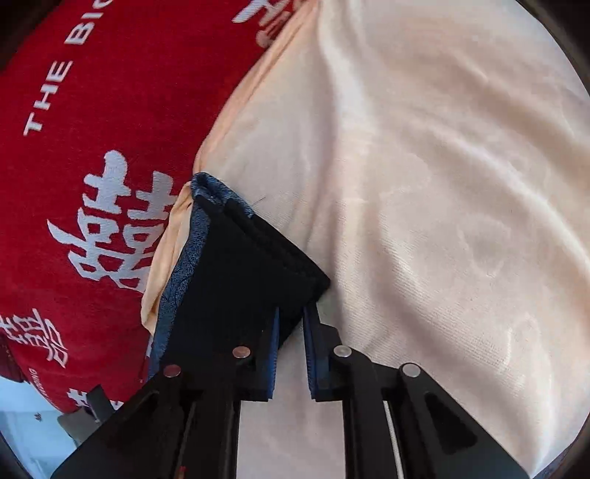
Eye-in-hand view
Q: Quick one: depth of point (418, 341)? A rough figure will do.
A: 96mm.
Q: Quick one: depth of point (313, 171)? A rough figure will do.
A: 151mm.
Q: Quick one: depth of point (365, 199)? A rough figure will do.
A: 126mm.
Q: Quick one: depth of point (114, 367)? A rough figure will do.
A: 357mm.
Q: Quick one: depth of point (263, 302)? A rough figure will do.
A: 146mm.
